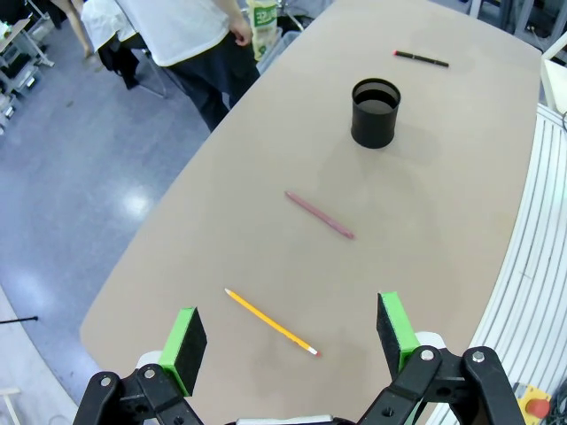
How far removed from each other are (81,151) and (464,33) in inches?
97.20

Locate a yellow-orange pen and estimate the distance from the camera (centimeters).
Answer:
(270,322), 48.0 centimeters

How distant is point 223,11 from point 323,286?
88.5cm

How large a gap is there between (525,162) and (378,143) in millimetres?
312

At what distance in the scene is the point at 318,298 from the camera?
1.603ft

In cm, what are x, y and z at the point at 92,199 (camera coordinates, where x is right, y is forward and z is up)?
(-128.0, 186.7, 13.7)

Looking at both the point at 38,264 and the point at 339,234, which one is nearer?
the point at 339,234

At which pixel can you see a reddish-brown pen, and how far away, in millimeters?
(320,215), 535 millimeters

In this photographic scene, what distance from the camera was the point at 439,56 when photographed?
632 millimetres

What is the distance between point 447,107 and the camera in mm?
576

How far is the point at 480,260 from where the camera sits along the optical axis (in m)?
0.461

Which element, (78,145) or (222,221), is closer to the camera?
(222,221)

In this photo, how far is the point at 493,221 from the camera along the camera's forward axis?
47.9cm

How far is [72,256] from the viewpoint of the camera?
5.703ft

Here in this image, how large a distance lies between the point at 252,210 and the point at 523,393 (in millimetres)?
633

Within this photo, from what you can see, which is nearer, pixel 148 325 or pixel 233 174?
pixel 148 325

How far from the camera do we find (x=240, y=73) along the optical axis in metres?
1.067

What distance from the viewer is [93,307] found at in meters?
0.545

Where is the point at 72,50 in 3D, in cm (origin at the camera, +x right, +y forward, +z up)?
(-253.3, 282.8, 202.2)
